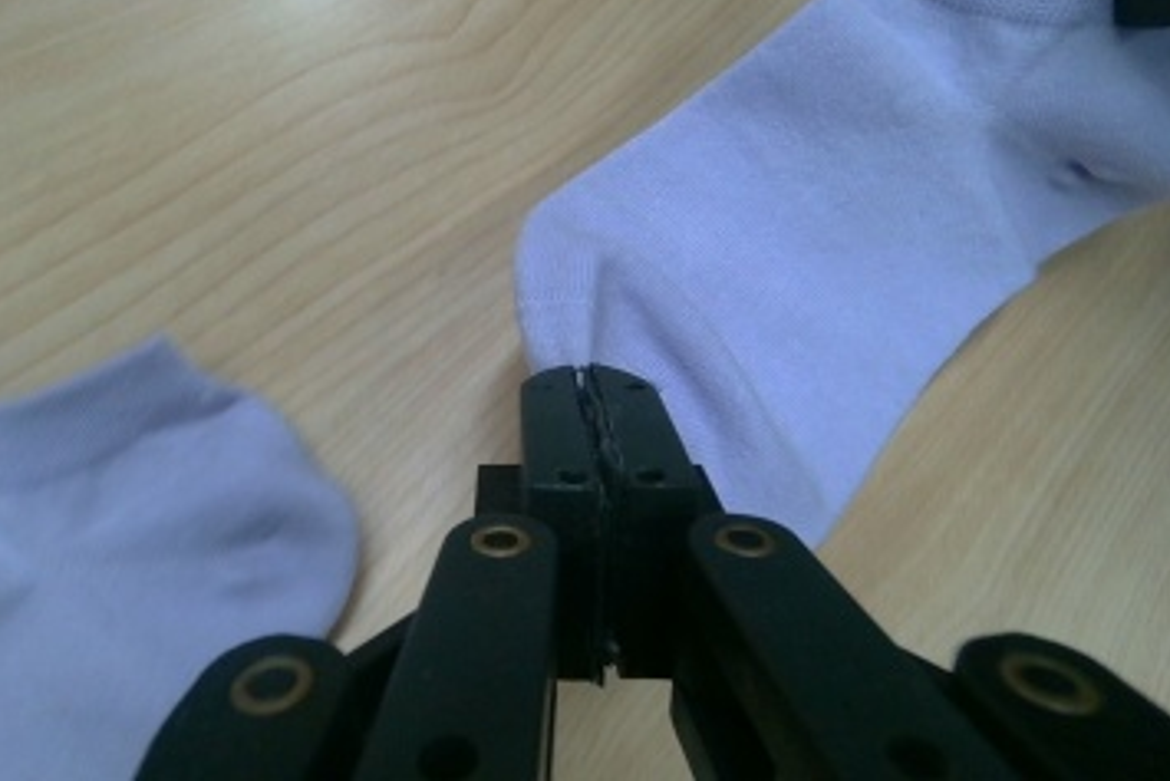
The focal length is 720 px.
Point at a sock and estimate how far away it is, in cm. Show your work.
Position in the image: (772, 261)
Edges: (733, 68), (978, 322)
Size in the image = √((978 − 733)² + (322 − 68)²) = 353 px
Physical size ≈ 8.7 cm
Distance = focal length × physical size / size in the image = 720 × 8.7 / 353 = 17.7 cm
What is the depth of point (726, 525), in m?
0.074
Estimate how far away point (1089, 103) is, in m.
0.161
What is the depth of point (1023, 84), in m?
0.164
